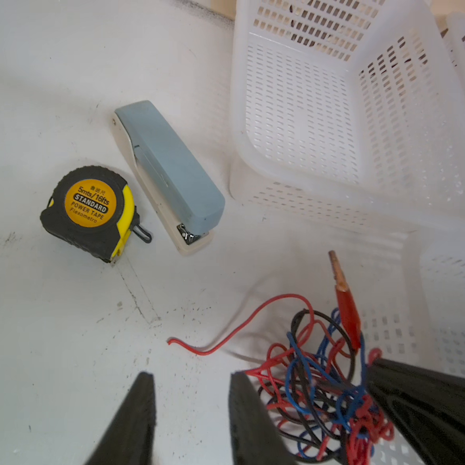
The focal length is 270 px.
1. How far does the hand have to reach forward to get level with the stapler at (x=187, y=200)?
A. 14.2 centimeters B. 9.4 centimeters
A
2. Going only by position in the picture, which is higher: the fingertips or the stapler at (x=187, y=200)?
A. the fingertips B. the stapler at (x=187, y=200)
B
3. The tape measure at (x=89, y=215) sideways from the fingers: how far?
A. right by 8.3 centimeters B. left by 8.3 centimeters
B
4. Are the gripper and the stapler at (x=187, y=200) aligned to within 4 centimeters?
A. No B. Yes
B
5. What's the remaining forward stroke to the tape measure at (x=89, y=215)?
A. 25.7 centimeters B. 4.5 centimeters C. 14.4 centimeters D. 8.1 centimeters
C
